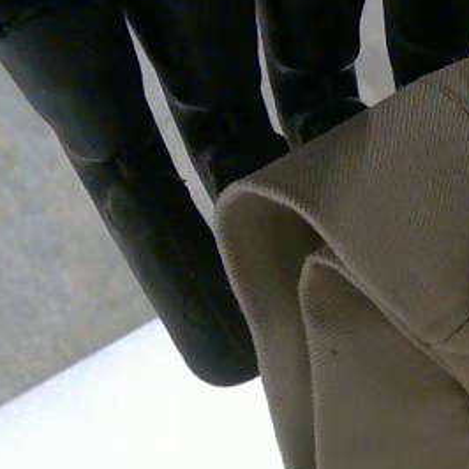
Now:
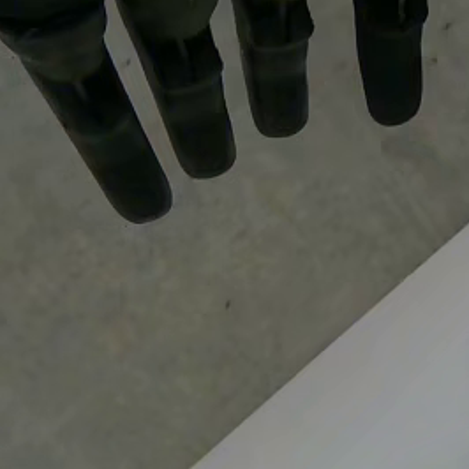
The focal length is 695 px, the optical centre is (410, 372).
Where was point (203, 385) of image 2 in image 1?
[89, 283]
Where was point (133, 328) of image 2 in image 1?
[15, 200]
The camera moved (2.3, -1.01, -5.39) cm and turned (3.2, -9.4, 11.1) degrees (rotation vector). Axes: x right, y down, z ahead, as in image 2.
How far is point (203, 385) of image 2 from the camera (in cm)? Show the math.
Same point in image 1: (89, 283)
Lens distortion: small
Corrected for the turn = (89, 283) rotated by (-3.2, 9.4, -11.1) degrees = (212, 375)
Shift in y = 375 − 385 = -10 px
Pixels from centre = 375 − 372 = 3 px
Depth = (focal length × move down − pixels from centre × move ahead) / shift = (695 × (-1.01) − 3 × (-5.39)) / (-10) = (-701.95 − (-16.17)) / (-10) = -685.78 / (-10) = 68.6 cm
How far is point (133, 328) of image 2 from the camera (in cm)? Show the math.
Same point in image 1: (15, 200)
Lens distortion: too large to triangulate
Depth ≈ 66.1 cm
